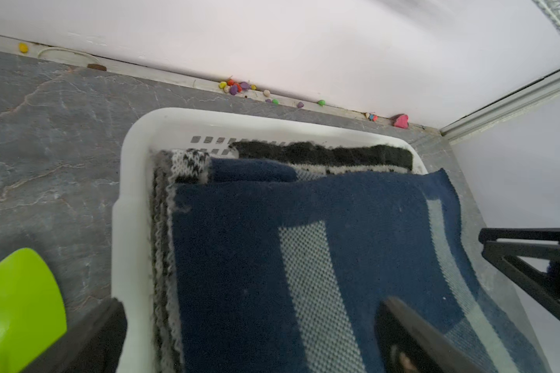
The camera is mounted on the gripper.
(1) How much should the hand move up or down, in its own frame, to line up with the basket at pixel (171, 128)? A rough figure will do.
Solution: Up: 27 mm.
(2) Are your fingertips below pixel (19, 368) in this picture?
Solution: No.
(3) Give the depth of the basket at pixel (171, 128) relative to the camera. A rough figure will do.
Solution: Roughly 178 mm.
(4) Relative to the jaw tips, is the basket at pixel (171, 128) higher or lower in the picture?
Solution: Higher.
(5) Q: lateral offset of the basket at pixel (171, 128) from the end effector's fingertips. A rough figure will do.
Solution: Left: 50 mm.
